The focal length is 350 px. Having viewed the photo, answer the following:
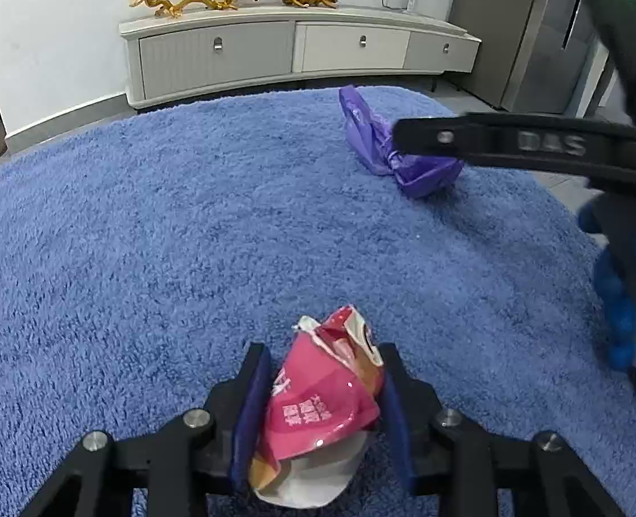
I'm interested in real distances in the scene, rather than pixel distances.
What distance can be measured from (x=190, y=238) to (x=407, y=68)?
173.2 cm

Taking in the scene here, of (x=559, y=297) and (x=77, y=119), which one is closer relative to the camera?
(x=559, y=297)

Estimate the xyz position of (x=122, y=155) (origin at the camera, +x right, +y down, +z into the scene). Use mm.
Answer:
(-139, -73, 211)

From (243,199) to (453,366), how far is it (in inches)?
5.46

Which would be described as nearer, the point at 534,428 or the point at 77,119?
the point at 534,428

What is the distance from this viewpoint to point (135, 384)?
11.6 centimetres

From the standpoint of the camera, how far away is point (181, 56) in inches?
38.73

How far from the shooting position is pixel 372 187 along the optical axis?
0.684 ft

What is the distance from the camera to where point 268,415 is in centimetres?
9.9

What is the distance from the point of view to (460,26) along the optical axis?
1661mm

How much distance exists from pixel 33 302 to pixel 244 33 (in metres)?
1.235

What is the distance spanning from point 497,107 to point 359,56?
0.945m

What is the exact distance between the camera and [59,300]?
13.4cm

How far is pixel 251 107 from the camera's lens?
0.874 feet

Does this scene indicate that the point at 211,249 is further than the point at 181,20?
No

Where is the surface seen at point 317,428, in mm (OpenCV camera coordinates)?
(0, 49, 92)

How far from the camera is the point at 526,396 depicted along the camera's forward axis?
0.126m
